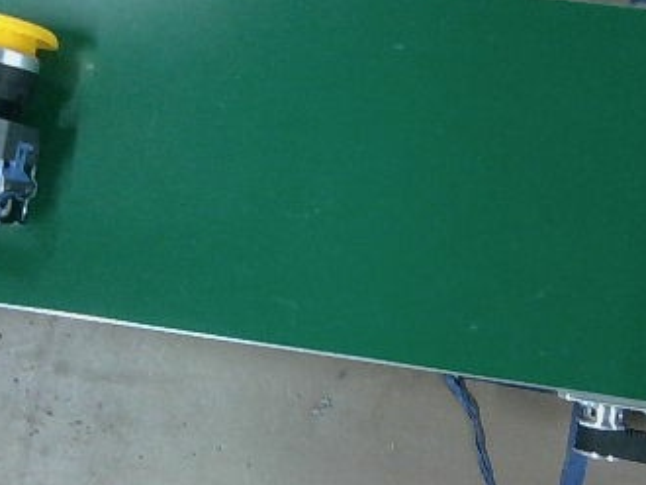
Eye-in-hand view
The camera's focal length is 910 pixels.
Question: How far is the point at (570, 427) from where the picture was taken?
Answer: roughly 41.3 cm

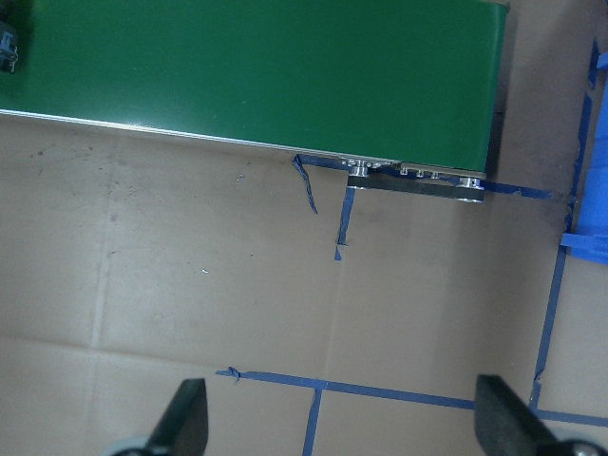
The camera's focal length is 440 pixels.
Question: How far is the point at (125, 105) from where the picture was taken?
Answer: roughly 39.7 cm

